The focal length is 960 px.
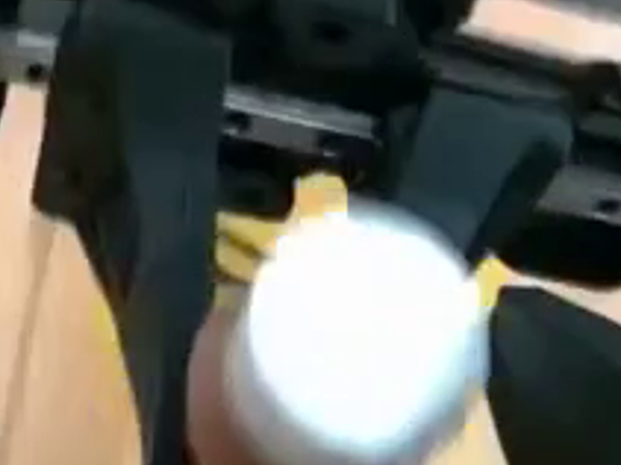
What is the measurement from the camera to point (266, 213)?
218 millimetres

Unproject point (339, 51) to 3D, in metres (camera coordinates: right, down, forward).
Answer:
(0.005, -0.035, 0.188)

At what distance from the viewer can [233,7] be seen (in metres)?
0.18

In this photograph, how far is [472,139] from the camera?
7.00 inches

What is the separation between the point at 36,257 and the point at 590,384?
39.6 cm

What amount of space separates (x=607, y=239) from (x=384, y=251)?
0.13 meters

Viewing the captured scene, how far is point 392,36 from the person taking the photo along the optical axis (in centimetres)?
19.0

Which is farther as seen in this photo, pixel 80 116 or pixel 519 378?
pixel 80 116

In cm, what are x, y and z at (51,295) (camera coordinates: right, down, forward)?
(-12.3, 3.0, 44.2)

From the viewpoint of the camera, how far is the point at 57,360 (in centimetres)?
42.0

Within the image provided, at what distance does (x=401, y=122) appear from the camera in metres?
0.19

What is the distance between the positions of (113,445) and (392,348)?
0.32 metres

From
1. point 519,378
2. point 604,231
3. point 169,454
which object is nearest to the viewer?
point 519,378

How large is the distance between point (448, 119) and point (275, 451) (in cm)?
9.0

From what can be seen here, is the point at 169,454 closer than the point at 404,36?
Yes

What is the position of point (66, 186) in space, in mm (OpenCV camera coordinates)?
(-49, -9, 184)

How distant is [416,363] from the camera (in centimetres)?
10.3

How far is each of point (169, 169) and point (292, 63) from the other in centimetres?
4.7

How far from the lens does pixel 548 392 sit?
0.10 meters

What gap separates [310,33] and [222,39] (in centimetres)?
2.6

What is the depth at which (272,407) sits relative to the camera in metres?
0.10

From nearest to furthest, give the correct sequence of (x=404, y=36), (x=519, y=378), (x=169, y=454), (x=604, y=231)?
(x=519, y=378)
(x=169, y=454)
(x=404, y=36)
(x=604, y=231)

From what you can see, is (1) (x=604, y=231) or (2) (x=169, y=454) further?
(1) (x=604, y=231)
